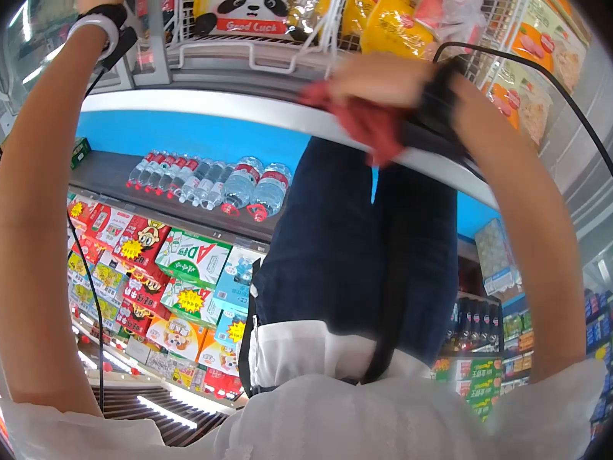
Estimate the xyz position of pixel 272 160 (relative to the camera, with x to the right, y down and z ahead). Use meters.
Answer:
(-0.184, -0.386, 1.256)

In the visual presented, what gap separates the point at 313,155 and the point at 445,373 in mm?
1091

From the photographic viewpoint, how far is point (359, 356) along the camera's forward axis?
0.265 metres

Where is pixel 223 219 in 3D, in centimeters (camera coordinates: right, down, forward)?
(-41.0, -5.3, 112.2)

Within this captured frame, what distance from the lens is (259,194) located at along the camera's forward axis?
114.8cm

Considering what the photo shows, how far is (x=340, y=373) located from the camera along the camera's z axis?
263 mm

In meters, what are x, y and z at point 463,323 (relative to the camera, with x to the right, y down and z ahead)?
(0.889, 0.515, 1.028)

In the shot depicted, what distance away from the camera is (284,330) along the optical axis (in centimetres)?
29.3

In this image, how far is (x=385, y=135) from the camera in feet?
0.663

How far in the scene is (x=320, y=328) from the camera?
0.901 feet

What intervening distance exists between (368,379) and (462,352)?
1.088 metres

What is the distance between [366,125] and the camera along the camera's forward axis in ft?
0.657

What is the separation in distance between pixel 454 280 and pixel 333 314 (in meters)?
0.262

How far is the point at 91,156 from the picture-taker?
1.290 metres

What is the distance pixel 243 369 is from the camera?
31.8 centimetres
